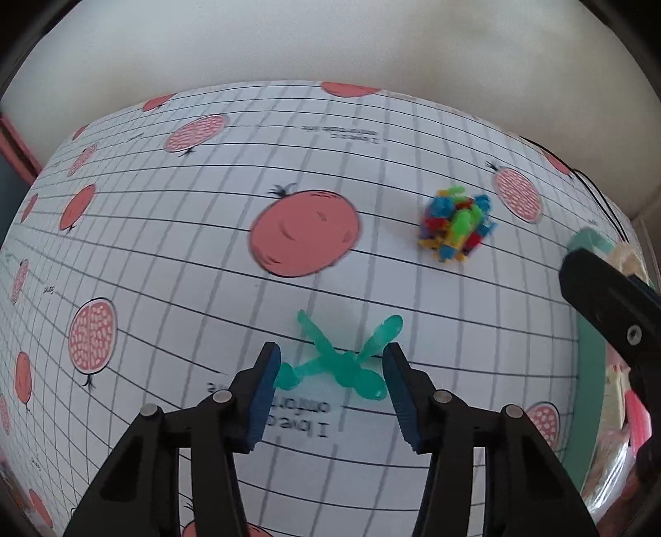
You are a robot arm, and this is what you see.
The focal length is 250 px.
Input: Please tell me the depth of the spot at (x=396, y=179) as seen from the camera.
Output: The spot at (x=396, y=179) is at a depth of 6.8 in.
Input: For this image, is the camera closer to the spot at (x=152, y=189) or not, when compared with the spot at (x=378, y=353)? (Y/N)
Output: N
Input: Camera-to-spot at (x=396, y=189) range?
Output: The z-distance from the camera to the spot at (x=396, y=189) is 6.7 in.
